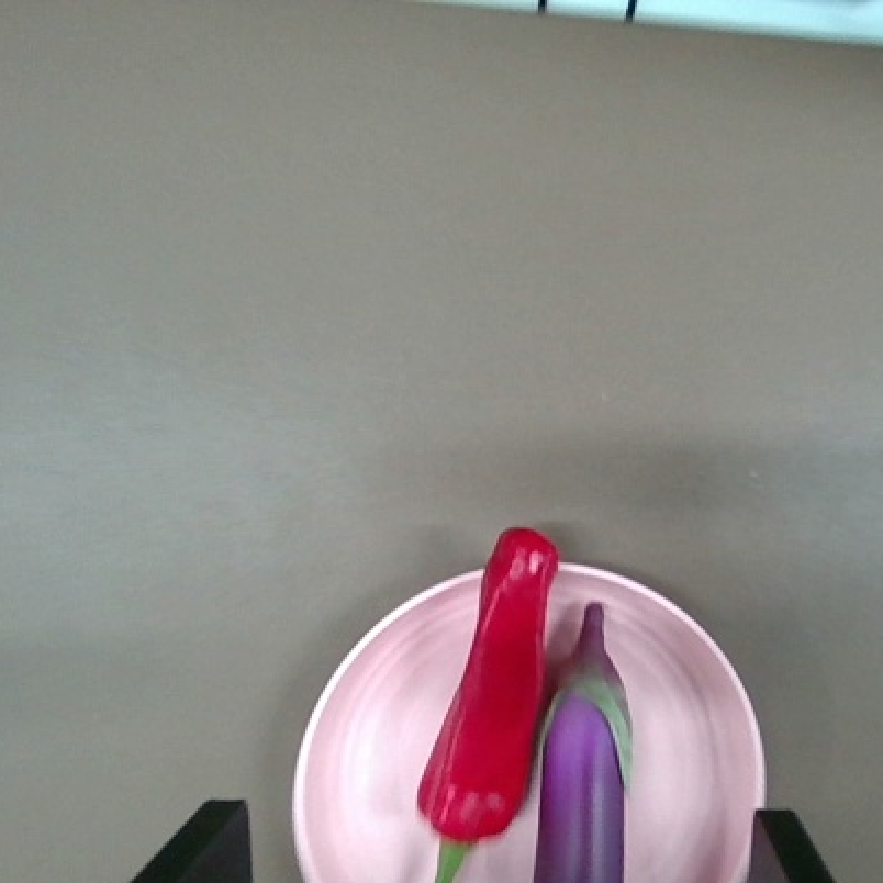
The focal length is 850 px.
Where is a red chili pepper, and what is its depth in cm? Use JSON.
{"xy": [473, 785], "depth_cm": 34.1}
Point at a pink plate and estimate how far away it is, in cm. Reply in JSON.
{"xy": [365, 846], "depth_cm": 36.6}
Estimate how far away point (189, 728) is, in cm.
36.1
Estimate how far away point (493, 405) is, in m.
0.372
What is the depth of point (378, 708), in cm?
36.4
